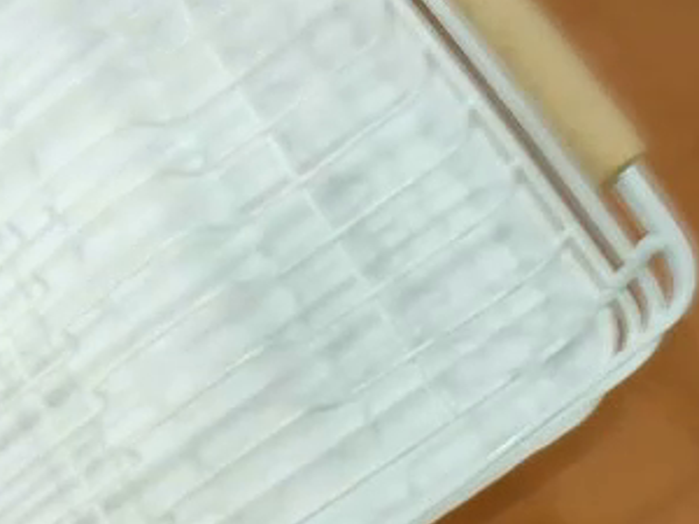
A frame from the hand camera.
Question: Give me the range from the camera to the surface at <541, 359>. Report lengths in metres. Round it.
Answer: 0.29 m

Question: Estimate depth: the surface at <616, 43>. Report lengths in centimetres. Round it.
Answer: 31 cm

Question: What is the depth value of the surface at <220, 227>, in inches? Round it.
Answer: 13 in

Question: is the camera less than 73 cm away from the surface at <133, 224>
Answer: Yes

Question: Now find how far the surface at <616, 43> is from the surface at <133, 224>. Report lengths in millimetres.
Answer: 204 mm

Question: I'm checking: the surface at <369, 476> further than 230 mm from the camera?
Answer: Yes

